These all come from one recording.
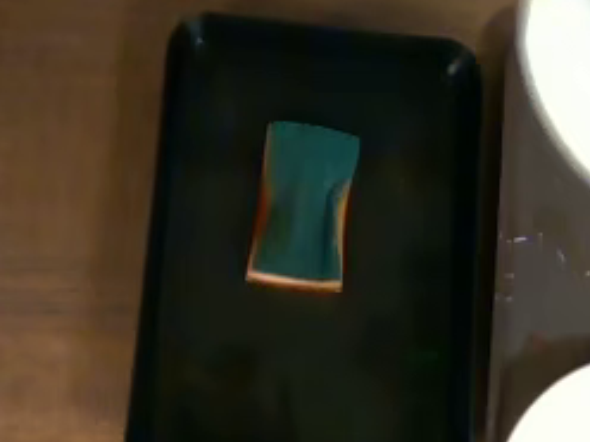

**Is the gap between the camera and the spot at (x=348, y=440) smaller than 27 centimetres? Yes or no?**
no

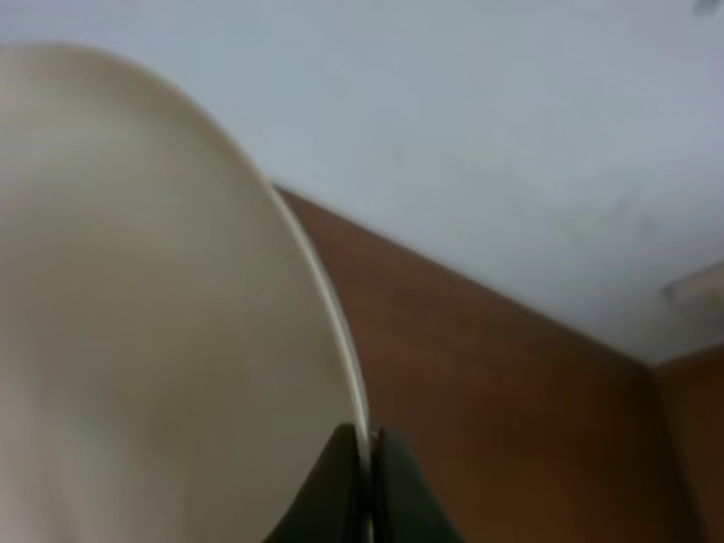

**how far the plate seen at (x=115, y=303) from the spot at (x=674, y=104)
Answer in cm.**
45.1

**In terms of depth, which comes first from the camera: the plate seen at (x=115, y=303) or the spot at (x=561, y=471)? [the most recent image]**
plate seen at (x=115, y=303)

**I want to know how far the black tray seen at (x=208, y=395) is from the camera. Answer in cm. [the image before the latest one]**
45.5

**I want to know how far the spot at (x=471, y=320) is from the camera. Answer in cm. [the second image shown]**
56.8

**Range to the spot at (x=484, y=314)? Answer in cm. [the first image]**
47.6

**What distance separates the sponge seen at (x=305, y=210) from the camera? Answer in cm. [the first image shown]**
45.1

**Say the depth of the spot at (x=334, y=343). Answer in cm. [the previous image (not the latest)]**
46.6

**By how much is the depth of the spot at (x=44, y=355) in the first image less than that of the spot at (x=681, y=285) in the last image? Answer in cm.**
16.2

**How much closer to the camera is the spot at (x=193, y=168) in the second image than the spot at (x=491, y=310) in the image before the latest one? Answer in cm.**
35.9

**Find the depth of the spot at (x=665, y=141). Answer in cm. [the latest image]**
43.1

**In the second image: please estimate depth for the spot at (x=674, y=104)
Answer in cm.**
40.2

